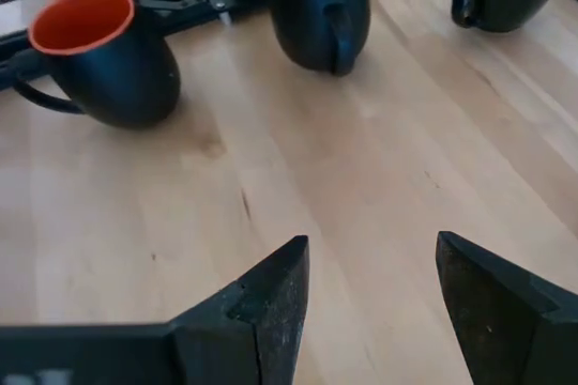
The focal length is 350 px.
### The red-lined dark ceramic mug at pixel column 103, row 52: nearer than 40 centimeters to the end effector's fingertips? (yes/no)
Yes

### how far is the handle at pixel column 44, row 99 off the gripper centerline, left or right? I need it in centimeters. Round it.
left 30

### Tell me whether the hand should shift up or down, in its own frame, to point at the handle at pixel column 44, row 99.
up

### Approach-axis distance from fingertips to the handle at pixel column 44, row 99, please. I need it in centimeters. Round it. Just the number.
25

